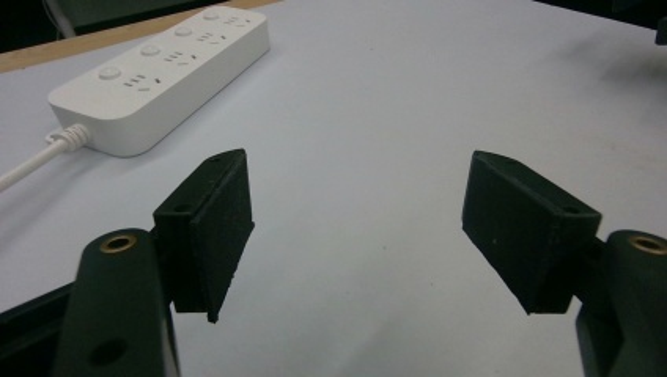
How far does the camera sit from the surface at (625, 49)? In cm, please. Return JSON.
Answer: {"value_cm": 39.7}
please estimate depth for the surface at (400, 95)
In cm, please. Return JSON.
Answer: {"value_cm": 30.9}
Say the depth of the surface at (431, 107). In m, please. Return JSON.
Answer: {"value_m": 0.297}
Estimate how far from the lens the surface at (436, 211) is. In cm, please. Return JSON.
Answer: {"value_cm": 21.3}
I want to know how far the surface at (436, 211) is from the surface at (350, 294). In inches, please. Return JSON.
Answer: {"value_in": 3.1}
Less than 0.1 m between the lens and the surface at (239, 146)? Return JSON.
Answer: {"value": false}
